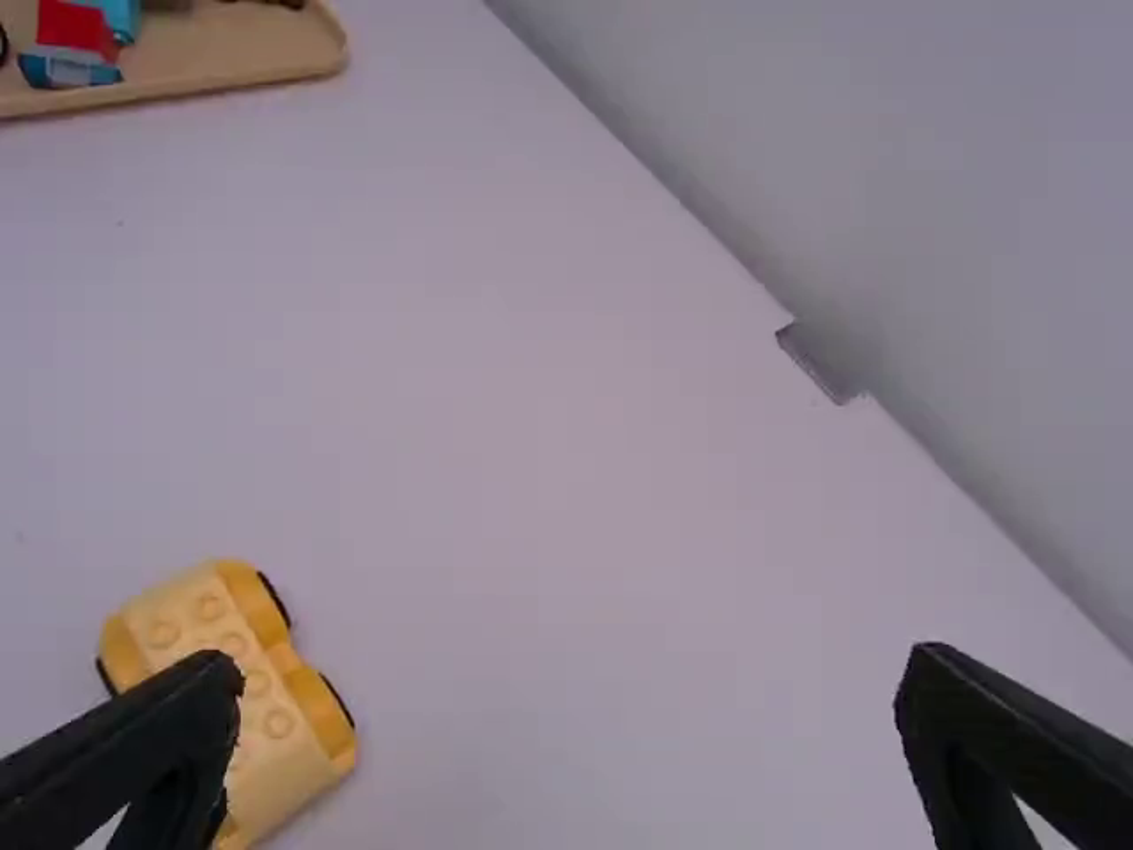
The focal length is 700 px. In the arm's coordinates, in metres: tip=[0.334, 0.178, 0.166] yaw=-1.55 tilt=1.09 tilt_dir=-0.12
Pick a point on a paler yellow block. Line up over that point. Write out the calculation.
Paler yellow block: pixel (296, 748)
Where the gripper would land: (426, 837)
Gap right in the picture ≈ -0.050 m
Gap up in the picture ≈ 0.022 m
Picture right, in the arm's axes = (cos(yaw), sin(yaw)) = (cos(-1.55), sin(-1.55)) = (0.021, -1.000)
Picture up, in the arm's axes = (-sin(yaw), cos(yaw)) = (1.000, 0.021)
Move = gap right * picture right + gap up * picture up = -0.050 * (0.021, -1.000) + 0.022 * (1.000, 0.021) = (0.021, 0.050) m
Target = tip + move = (0.334, 0.178) + (0.021, 0.050) = (0.355, 0.228) m
Distance to move = sqrt(0.021^2 + 0.050^2) = 0.054 m
Lined up to begin with (within 0.02 m)? 0.054 >= 0.02, so no
